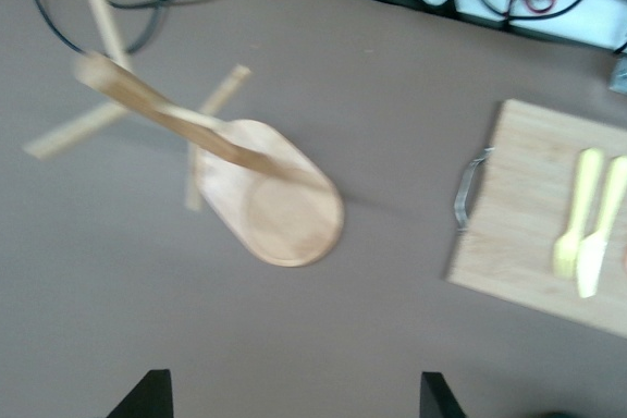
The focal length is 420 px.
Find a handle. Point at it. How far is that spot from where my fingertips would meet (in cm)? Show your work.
Where the fingertips would meet: at (295, 396), depth ≈ 16.4 cm
Handle: at (591, 158), depth ≈ 50.2 cm
Ahead = object depth − fingertip depth = 50.2 − 16.4 = 33.8 cm
Right of the fingertips ≈ 33.4 cm
Down from the fingertips ≈ -15.6 cm
Distance = √(ahead² + right² + down²) = √(33.8² + 33.4² + (-15.6)²) = 50.0 cm
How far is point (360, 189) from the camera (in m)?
0.56
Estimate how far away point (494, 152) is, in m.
0.52
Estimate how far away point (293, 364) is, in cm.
56.4
